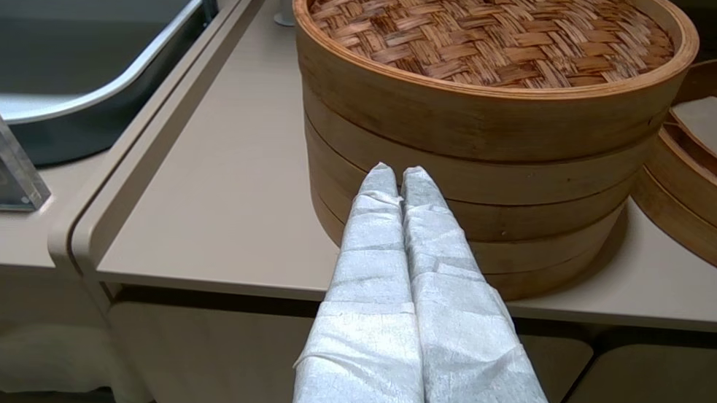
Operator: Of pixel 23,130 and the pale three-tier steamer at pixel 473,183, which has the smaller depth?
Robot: The pale three-tier steamer at pixel 473,183.
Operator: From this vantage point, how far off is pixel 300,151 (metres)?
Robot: Roughly 0.448 metres from the viewpoint.
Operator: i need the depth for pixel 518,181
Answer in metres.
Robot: Depth: 0.261 metres.
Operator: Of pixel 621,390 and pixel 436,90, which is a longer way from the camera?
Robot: Pixel 621,390 is deeper.
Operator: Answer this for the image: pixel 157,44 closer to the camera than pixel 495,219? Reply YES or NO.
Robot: NO.
